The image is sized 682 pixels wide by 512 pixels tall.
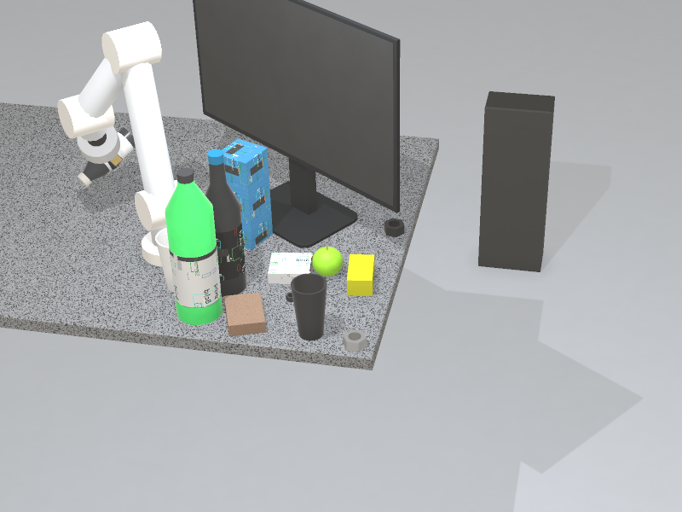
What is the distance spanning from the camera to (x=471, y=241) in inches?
170.56

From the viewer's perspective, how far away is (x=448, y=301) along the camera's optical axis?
13.334ft

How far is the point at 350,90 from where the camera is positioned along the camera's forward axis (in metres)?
2.505

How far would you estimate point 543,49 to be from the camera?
5.505 m

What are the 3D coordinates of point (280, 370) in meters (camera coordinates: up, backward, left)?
(-0.331, -3.808, 0.176)

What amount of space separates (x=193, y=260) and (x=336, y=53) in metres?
0.475

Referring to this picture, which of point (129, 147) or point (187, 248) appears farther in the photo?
point (129, 147)

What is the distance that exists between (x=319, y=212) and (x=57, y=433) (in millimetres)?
1229

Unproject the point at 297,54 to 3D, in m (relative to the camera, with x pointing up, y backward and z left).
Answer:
(0.394, -2.578, 0.084)

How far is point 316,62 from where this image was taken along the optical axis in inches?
100.24

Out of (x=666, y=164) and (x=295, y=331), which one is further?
(x=666, y=164)

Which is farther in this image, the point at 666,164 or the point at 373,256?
the point at 666,164

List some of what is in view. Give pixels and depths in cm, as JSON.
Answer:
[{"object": "cup", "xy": [309, 305], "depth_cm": 240.2}, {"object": "box", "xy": [288, 266], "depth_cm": 261.3}]

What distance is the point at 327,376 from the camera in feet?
12.405

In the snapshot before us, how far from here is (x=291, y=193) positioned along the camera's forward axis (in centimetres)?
281.1

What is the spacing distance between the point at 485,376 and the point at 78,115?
1.621 metres

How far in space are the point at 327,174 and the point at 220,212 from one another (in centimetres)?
29.3

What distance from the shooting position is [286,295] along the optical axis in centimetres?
256.1
